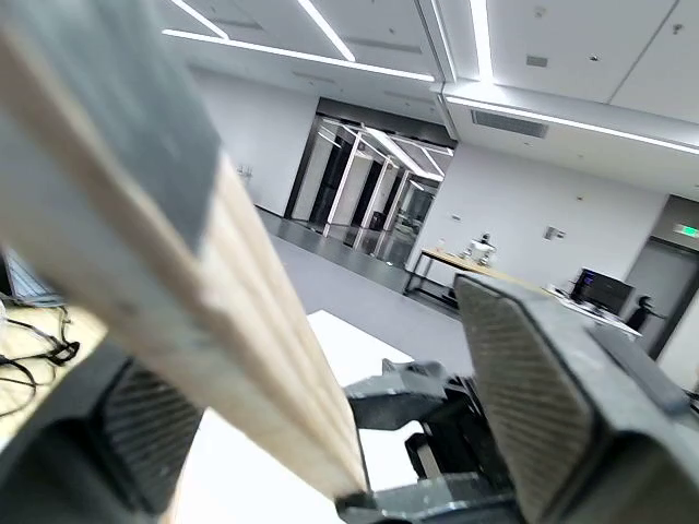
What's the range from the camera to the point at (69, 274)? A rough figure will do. I'd estimate 3 centimetres.
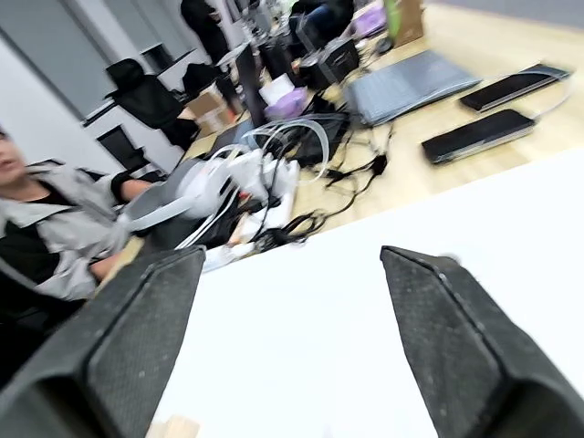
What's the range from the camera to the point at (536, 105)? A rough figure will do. I'd estimate 44 centimetres.
